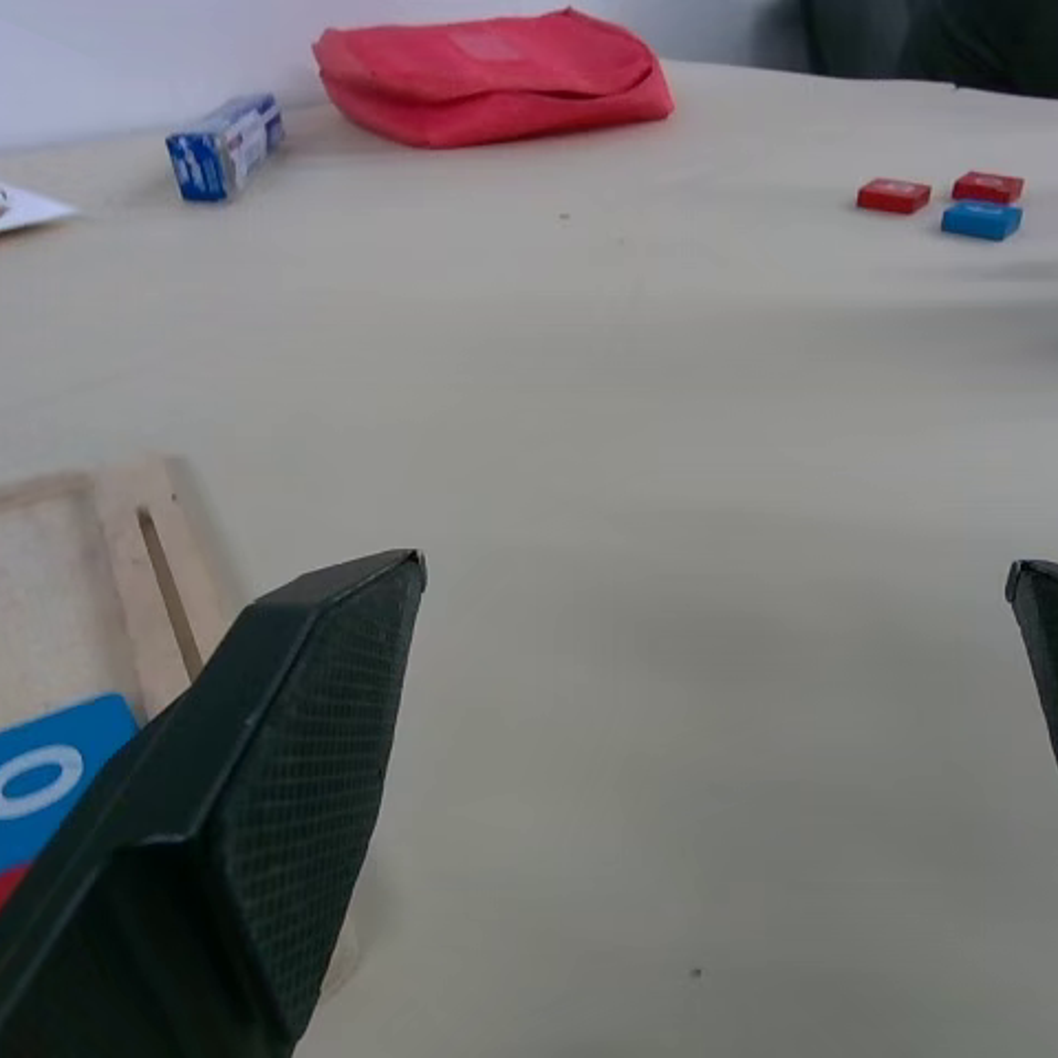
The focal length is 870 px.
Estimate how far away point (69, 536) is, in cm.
21.0
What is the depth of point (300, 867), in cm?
6.7
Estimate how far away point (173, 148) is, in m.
0.448
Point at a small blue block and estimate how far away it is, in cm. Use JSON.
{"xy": [964, 219], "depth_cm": 41.5}
